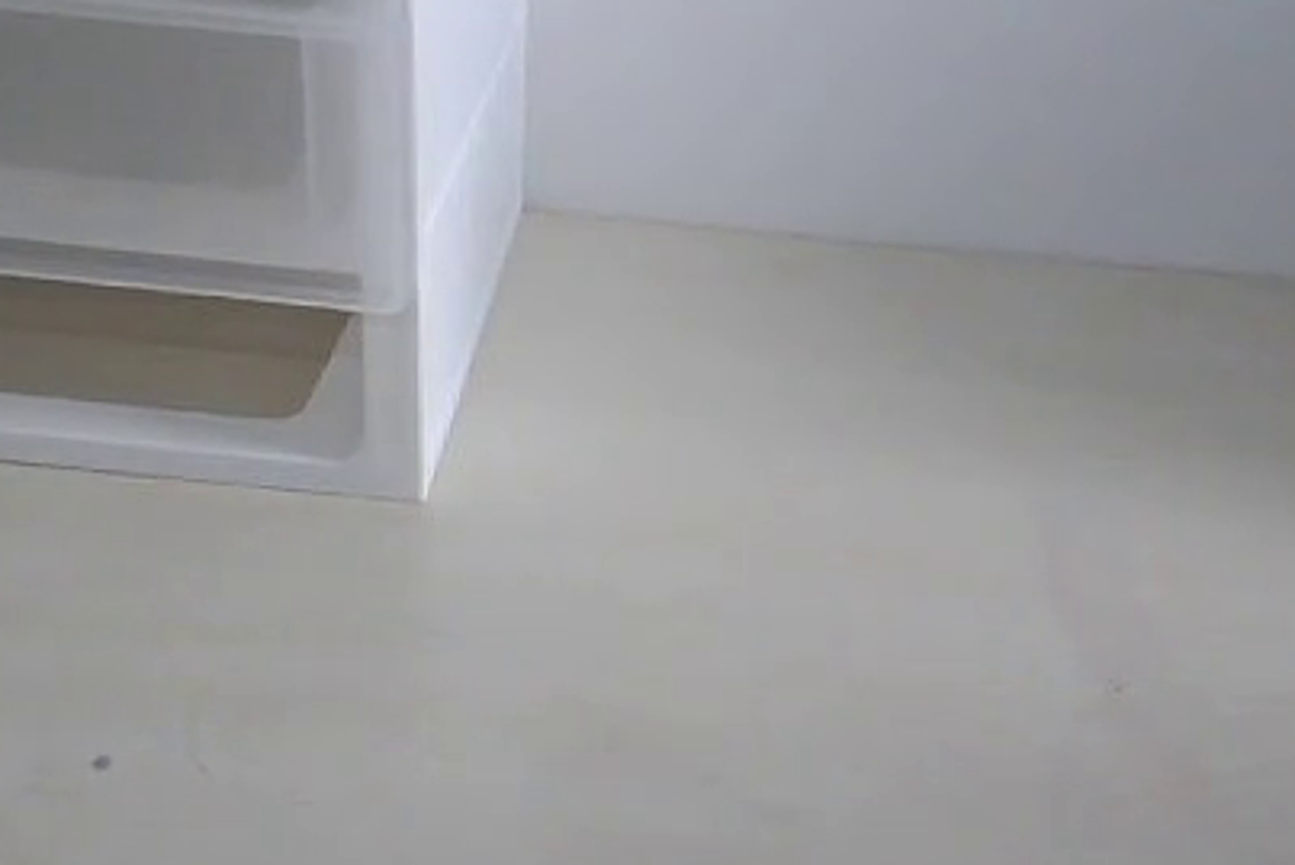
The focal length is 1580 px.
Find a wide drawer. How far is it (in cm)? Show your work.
Location: (91, 143)
Edge pixels: (31, 250), (52, 19)
Size in pixels = √((52 - 31)² + (250 - 19)²) = 232 px
True size ≈ 6.5 cm
Depth = focal length · true size / size in pixels = 1580 · 6.5 / 232 = 44.3 cm
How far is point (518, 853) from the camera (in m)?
0.361
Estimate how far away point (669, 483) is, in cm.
50.3
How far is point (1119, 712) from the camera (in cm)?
42.5
